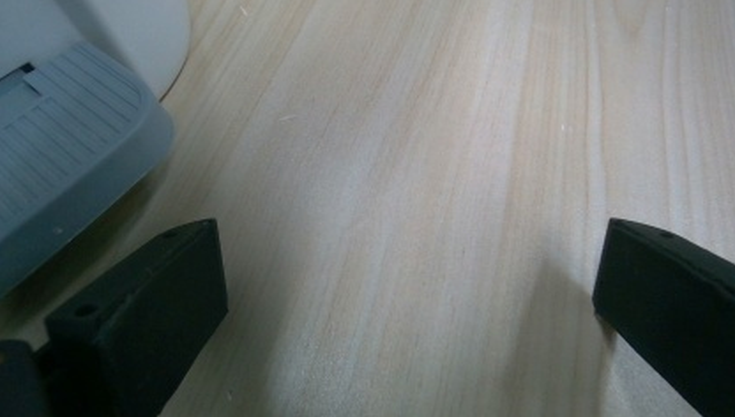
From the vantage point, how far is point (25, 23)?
8.5 cm

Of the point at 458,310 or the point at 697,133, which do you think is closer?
the point at 458,310

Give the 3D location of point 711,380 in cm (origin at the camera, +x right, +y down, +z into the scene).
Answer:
(5.6, 2.8, 6.2)

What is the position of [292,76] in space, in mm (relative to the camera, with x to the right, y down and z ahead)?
(-26, -45, 131)

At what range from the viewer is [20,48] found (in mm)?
87

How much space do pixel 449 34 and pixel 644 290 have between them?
10.8 cm

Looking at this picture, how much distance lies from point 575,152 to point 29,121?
14.0cm

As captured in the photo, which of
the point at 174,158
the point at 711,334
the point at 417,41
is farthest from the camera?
the point at 417,41

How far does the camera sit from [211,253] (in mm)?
79

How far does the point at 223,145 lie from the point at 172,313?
0.064m

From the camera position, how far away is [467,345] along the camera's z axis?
9.2 cm

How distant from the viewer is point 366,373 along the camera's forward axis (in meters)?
0.089

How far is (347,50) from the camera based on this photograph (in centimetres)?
13.7

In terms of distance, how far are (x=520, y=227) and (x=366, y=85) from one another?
0.222 feet

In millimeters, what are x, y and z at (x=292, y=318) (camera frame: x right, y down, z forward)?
(-19, 27, 95)

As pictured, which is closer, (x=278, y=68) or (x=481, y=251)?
(x=481, y=251)

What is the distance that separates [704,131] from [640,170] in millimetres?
29

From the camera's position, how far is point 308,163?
115 millimetres

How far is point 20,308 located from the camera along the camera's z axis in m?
0.096

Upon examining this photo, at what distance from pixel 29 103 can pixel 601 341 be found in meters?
0.143

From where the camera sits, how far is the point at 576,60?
135 millimetres

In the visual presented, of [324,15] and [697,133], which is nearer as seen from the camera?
[697,133]

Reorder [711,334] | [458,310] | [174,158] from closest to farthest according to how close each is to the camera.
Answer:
[711,334]
[458,310]
[174,158]
